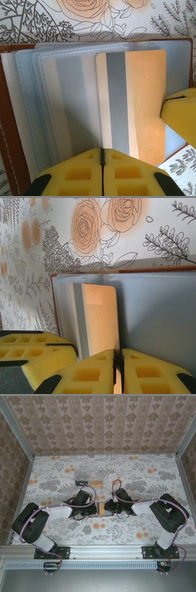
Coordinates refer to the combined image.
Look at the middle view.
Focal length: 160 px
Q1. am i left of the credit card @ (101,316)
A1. no

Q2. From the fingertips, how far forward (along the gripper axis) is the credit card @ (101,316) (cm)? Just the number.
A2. 1.4

